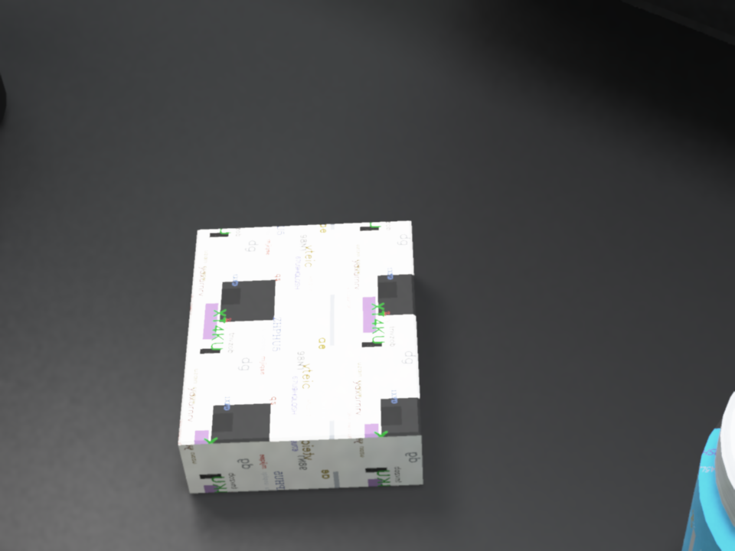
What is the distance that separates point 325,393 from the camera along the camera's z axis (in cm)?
44.9

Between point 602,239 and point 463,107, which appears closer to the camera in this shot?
point 602,239

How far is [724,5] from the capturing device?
0.563 meters

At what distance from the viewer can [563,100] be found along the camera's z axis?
0.578m

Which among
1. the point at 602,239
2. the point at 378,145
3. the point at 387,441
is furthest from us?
the point at 378,145

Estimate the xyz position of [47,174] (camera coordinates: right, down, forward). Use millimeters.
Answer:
(-124, -39, 563)

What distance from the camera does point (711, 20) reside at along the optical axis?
586 millimetres

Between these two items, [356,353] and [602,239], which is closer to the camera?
[356,353]

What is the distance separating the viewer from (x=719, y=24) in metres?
0.586

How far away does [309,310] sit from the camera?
0.472 meters

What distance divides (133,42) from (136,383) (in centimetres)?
18.6

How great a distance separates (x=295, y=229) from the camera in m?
0.497

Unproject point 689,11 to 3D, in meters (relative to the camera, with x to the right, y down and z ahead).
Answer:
(0.131, -0.107, 0.590)

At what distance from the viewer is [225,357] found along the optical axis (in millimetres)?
460

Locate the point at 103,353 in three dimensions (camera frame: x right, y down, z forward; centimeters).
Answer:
(-9.1, 2.7, 50.0)

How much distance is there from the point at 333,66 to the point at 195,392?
0.196m

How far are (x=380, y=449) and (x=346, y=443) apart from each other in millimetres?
11

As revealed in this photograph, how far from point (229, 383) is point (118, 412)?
5.1 cm

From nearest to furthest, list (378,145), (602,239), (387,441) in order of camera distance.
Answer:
1. (387,441)
2. (602,239)
3. (378,145)

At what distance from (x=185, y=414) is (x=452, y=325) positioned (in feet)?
0.344

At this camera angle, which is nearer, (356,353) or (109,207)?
(356,353)

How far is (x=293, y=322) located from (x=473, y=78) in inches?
6.60

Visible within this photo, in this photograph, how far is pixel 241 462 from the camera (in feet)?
1.464
